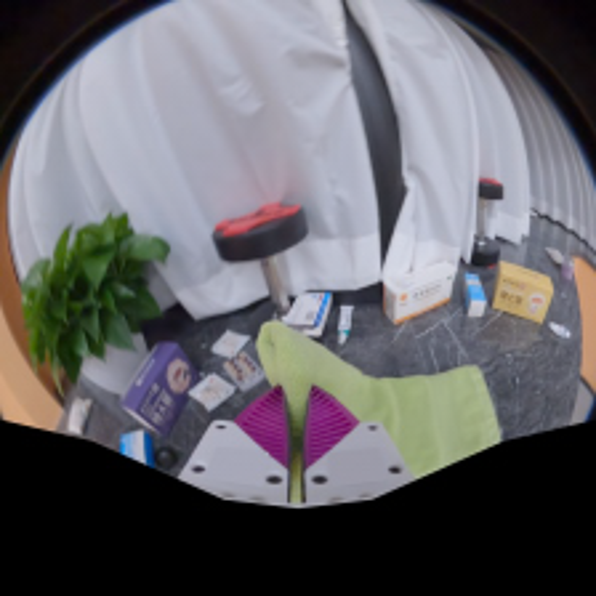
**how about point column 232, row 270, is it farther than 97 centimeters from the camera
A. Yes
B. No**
B. No

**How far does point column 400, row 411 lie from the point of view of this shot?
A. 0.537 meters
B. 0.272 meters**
B. 0.272 meters

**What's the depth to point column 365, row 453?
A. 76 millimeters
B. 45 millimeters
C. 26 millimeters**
A. 76 millimeters

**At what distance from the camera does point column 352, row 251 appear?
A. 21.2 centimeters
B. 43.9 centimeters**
B. 43.9 centimeters

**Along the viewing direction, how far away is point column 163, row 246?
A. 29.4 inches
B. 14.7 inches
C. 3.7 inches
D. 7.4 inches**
B. 14.7 inches

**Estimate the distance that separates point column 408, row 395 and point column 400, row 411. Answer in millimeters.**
31 millimeters

